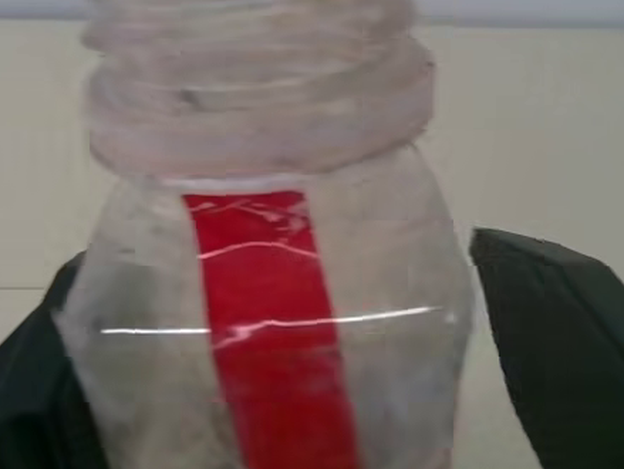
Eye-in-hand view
Measure how much further back the point at [491, 239] is relative to the point at [61, 381]. In inches, please.
The gap is 1.4 inches.
The point at [88, 401] is less than 1 inch from camera, true? Write 1 for yes and 0 for no.
0
Estimate the camera's range to the point at [6, 387]. In inches, please.
2.4 inches from the camera.
Tell me the distance between the camera and the point at [586, 290]. In inches, please.
It's 2.9 inches away.
Find the depth of the point at [41, 304]. In inches, please.
Looks like 3.0 inches.
The point at [529, 269] is how far from the camera (inches)?
I'd estimate 3.2 inches.
Give an estimate of the distance between the point at [586, 290] and the point at [88, 401]. In inches, please.
Roughly 2.5 inches.
